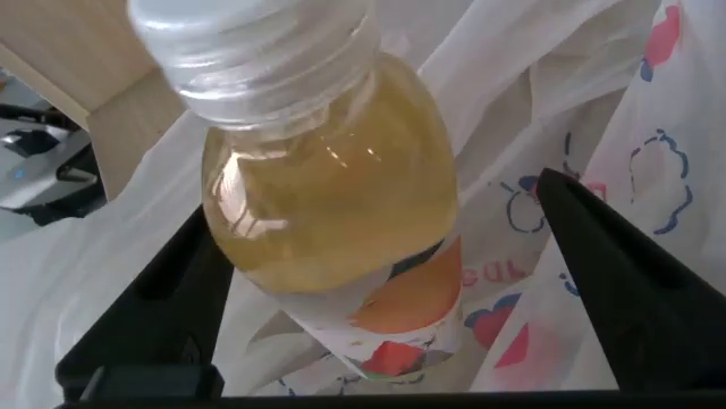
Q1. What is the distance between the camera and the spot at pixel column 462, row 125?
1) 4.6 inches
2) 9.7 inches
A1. 2)

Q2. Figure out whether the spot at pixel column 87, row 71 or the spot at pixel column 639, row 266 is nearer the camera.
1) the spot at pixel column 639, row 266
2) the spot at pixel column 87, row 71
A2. 1)

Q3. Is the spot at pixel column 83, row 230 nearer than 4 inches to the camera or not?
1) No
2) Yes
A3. 1)

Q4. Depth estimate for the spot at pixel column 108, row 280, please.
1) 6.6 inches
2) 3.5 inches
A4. 1)

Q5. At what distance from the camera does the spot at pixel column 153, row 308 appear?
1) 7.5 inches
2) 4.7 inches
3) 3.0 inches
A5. 3)

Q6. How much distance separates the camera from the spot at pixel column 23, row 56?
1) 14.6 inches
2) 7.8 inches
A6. 1)

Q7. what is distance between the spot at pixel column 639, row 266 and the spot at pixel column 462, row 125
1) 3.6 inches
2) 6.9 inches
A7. 2)

